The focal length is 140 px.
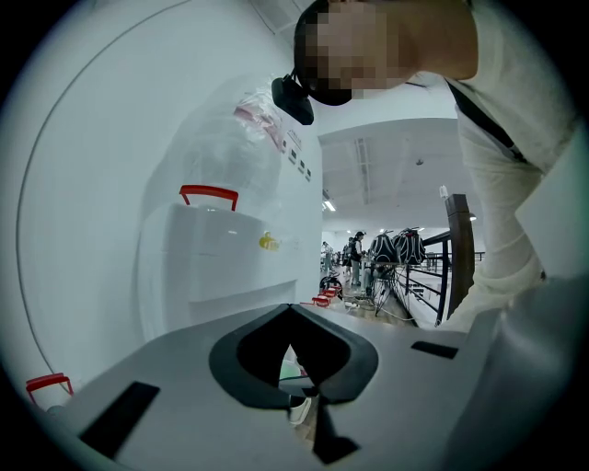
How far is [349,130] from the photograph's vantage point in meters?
1.399

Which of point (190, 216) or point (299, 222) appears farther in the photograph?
point (299, 222)

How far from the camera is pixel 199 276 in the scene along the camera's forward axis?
5.08 inches

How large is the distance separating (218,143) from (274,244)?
237 millimetres

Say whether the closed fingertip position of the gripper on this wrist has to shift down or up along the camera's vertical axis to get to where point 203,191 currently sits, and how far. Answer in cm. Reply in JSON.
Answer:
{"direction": "up", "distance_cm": 13.6}

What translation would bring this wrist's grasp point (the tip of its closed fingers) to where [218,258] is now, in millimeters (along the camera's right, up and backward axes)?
(-96, 27, -41)

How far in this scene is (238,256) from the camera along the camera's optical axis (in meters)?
0.179

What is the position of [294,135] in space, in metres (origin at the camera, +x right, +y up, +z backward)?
(0.012, 0.720, -0.870)

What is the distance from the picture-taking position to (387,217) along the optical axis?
14.262 feet

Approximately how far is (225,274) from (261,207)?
0.672 feet

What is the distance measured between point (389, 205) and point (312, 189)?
459.4 centimetres

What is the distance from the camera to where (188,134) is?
0.218 metres

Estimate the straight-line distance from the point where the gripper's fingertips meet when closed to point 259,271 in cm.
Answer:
12.3

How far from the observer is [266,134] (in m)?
0.293

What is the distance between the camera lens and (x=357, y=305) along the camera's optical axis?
2.315 meters

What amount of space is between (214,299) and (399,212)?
5.673m

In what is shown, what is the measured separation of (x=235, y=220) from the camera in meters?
0.174

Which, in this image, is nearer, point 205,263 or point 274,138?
point 205,263

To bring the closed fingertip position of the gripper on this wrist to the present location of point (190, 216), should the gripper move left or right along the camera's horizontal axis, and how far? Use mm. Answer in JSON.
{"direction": "left", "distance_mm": 114}

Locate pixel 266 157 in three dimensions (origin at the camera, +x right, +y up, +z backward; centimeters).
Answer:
(-6.4, 18.7, -30.3)

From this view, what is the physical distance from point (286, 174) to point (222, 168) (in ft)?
2.022

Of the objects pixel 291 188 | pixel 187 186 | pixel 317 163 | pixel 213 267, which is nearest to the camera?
pixel 213 267

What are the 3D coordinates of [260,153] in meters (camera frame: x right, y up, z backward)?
(-0.075, 0.191, -0.288)

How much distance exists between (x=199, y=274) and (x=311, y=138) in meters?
1.418

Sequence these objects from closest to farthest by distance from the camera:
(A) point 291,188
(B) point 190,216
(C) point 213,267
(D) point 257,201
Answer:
(B) point 190,216 < (C) point 213,267 < (D) point 257,201 < (A) point 291,188

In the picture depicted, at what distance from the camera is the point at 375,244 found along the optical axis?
8.386 feet

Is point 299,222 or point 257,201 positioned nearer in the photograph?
point 257,201
